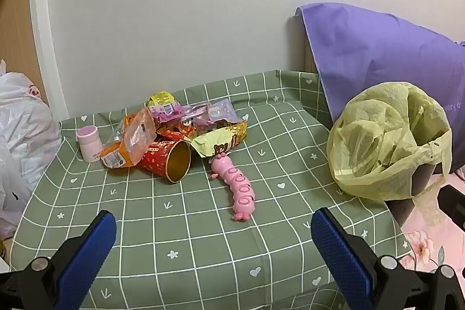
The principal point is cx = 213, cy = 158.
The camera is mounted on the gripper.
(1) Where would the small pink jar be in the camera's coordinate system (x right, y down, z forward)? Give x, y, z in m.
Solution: (-0.252, -0.015, 0.460)
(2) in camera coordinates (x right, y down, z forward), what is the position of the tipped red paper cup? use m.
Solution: (-0.068, 0.018, 0.412)
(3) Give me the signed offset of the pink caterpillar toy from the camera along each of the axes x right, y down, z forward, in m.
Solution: (0.040, 0.060, 0.368)
